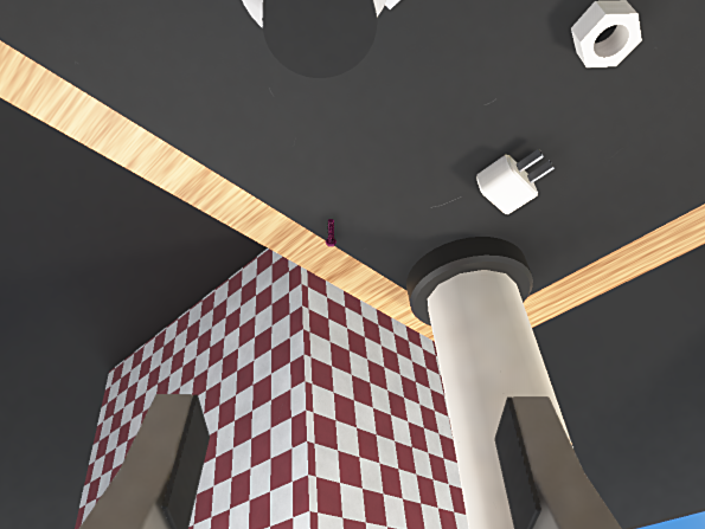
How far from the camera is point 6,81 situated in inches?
10.23

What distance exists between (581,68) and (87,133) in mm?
258

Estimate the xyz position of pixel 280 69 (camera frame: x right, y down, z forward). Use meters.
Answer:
(-0.035, -0.095, 0.267)

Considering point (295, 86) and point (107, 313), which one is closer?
point (295, 86)

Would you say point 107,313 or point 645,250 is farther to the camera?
point 107,313

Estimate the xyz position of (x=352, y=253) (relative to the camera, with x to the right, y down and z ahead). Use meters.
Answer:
(0.000, -0.007, 0.377)

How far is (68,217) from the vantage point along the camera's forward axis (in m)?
1.176

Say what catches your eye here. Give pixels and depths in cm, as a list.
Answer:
- plug (511,181): 31.3 cm
- nut (611,44): 26.5 cm
- bolt (331,233): 35.2 cm

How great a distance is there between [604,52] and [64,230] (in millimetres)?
1208

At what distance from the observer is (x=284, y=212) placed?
0.341 m

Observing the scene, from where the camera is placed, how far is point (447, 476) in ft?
3.854

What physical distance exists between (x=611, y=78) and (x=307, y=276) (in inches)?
36.03

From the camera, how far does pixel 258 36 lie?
9.97 inches

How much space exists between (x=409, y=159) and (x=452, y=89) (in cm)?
4.8

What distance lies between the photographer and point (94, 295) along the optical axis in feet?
4.548

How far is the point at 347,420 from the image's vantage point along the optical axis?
1.023m

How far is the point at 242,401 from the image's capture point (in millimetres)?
1101
